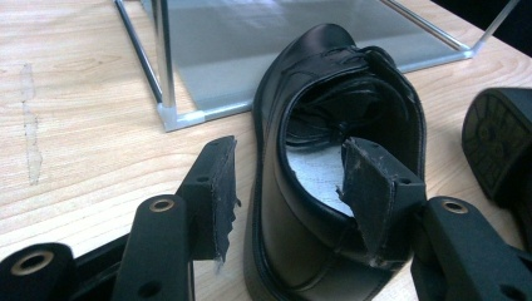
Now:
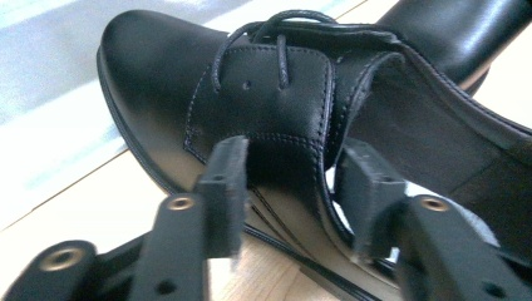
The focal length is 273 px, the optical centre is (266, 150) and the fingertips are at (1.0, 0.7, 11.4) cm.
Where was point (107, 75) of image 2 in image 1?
[287, 49]
